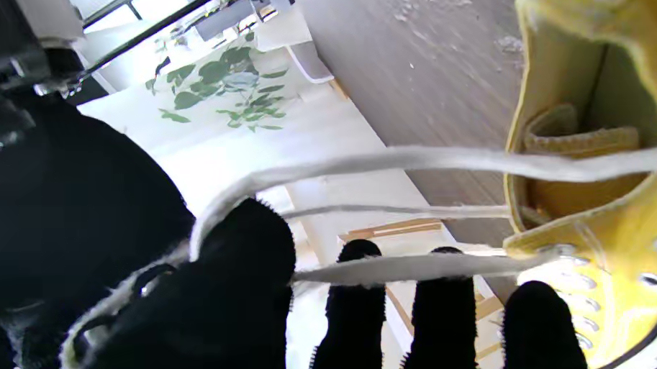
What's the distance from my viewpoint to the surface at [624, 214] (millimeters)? Estimated at 101 mm.
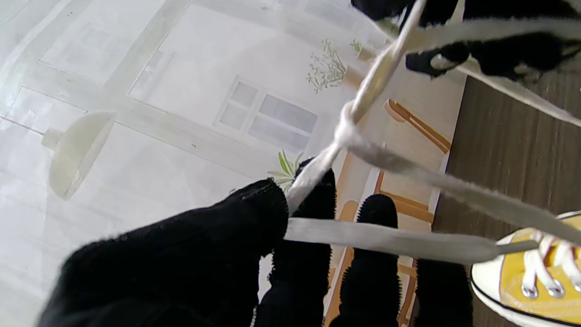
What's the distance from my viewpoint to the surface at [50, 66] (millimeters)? Estimated at 445 mm.
